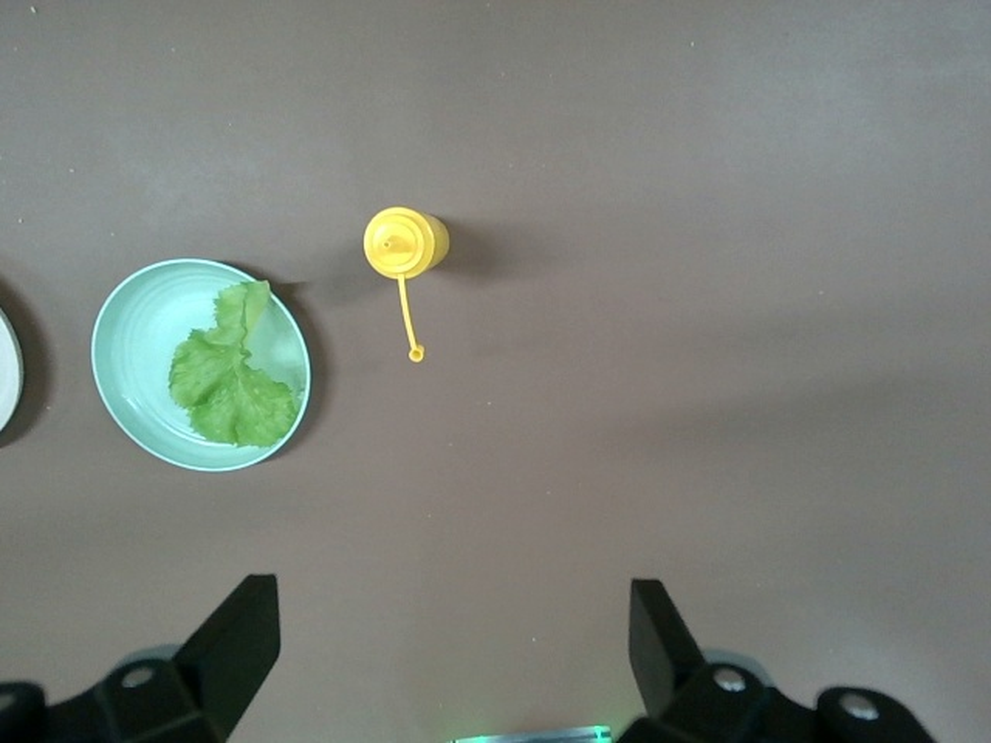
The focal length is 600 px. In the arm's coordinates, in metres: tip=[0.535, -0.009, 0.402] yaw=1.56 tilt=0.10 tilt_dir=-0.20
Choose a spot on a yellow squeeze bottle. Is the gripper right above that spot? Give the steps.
Yellow squeeze bottle: pixel (408, 240)
Spot straight below the gripper: (491, 345)
Offset right in the image ≈ -0.050 m
Offset up in the image ≈ 0.095 m
Image right, in the arm's axes = (cos(yaw), sin(yaw)) = (cos(1.56), sin(1.56)) = (0.011, 1.000)
Image up, in the arm's axes = (-sin(yaw), cos(yaw)) = (-1.000, 0.011)
Move = offset right · image right + offset up · image up = -0.050 · (0.011, 1.000) + 0.095 · (-1.000, 0.011) = (-0.096, -0.049) m
Target = tip + move = (0.535, -0.009) + (-0.096, -0.049) = (0.439, -0.058) m
Length of the move = √((-0.096)² + (-0.049)²) = 0.108 m
Lined up (within 0.02 m)? 0.108 ≥ 0.02, so no
